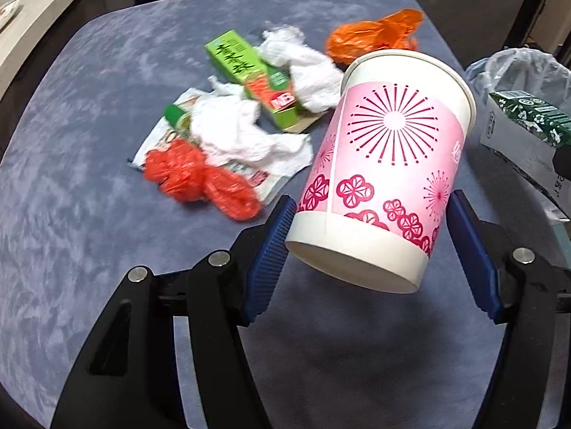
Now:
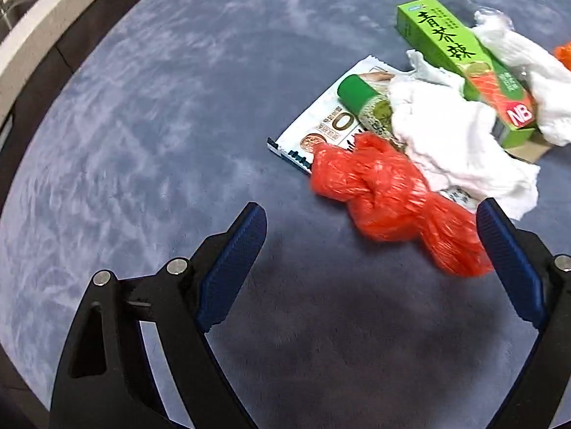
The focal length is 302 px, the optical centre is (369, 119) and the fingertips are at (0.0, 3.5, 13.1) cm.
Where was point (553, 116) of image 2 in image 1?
[309, 93]
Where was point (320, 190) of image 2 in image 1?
[151, 181]
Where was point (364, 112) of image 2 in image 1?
[177, 126]
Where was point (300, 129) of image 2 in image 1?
[146, 148]
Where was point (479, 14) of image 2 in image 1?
[266, 33]
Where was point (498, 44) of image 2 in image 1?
[266, 53]
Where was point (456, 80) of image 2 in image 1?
[238, 89]
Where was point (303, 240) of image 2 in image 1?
[153, 219]
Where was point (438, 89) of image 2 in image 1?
[224, 99]
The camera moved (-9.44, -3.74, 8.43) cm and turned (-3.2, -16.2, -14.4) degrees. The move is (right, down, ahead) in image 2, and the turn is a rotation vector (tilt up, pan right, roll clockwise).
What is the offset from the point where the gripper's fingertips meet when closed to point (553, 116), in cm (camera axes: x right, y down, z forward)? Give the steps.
Same point in image 1: (309, 93)
Lens distortion: too large to triangulate
Estimated depth ≈ 17.3 cm
Right of the camera ≈ 12.2 cm
Down from the camera ≈ -0.2 cm
Offset = (right, down, depth) − fingertips = (12.2, -0.2, 17.3) − (0.0, 3.5, 13.1) = (12.2, -3.7, 4.2) cm
Between the fingers? no
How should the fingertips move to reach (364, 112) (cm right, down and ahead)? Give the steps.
Same point in image 1: (177, 126)
Lens distortion: too large to triangulate
Estimated depth ≈ 19.0 cm
Right of the camera = (x − centre x) × depth / focal length = (364 − 369) × 19.0 / 302 = -0.3 cm
Down from the camera = (y − centre y) × depth / focal length = (112 − 119) × 19.0 / 302 = -0.4 cm
Offset = (right, down, depth) − fingertips = (-0.3, -0.4, 19.0) − (0.0, 3.5, 13.1) = (-0.3, -3.9, 5.9) cm
Between the fingers? no
